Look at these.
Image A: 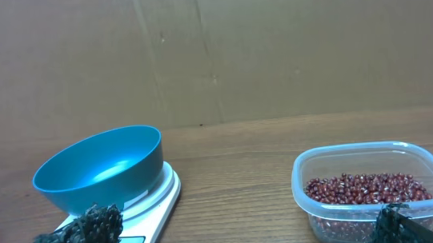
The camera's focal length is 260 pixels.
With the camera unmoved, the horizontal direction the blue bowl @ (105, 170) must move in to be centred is right.
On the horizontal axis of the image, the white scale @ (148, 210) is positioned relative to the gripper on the left.
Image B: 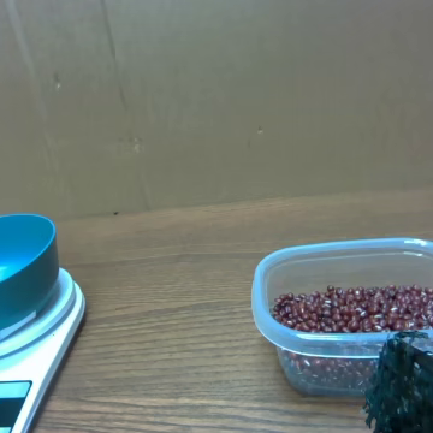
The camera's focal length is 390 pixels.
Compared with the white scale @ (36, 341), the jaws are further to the right in the image.
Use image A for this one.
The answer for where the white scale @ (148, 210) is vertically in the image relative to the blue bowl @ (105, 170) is down.
